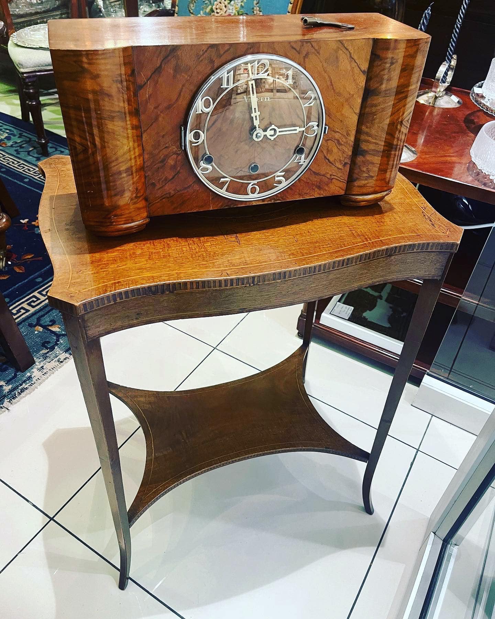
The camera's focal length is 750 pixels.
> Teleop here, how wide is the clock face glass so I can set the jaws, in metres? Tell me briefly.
roughly 0.189 m
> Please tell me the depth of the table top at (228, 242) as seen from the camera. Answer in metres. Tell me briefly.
Around 0.977 m.
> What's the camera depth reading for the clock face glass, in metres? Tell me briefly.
Roughly 0.935 m from the viewpoint.
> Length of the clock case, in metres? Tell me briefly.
0.431 m.
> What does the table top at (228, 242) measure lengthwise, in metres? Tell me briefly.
It's 0.539 m long.
